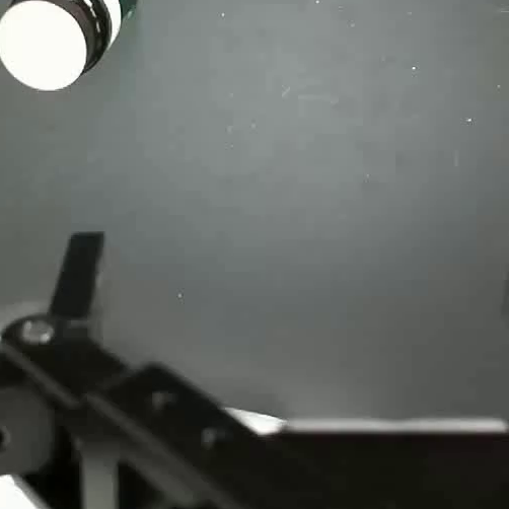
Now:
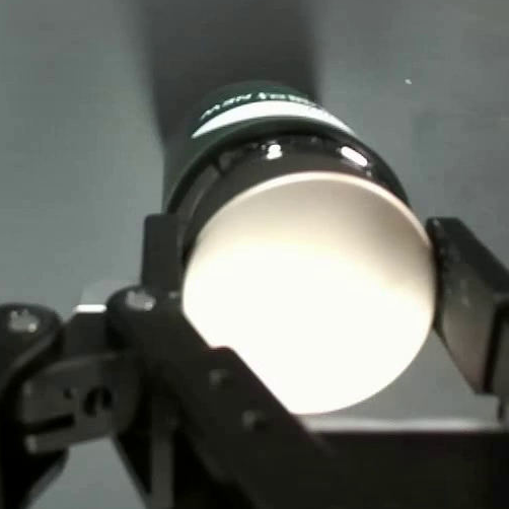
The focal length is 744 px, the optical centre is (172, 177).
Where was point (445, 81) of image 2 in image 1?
[237, 8]
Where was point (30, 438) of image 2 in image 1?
on the gripper
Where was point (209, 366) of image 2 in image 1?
on the gripper
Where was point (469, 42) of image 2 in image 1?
out of view
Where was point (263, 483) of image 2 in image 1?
on the gripper
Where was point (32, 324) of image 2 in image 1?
on the gripper
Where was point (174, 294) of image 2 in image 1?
on the gripper
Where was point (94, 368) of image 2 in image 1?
on the gripper
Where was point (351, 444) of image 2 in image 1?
on the gripper
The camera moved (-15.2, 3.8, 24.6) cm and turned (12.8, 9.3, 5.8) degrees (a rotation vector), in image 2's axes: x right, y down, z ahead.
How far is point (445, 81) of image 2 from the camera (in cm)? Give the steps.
Match in image 1: (237, 8)
Lens distortion: small
Corrected for the turn = (237, 8) rotated by (-12.8, -9.3, -5.8) degrees = (107, 178)
Parallax in x = 107 - 445 = -338 px
Pixels from centre = 107 - 172 = -65 px
Depth = (focal length * move right - pixels from centre * move ahead) / parallax = (744 * (-15.2) - (-65) * 24.6) / (-338) = (-11308.8 - (-1599)) / (-338) = -9709.8 / (-338) = 28.7 cm
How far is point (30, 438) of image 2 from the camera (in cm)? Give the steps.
Match in image 1: it moves with the camera, so can't triangulate
Depth ≈ 11.4 cm
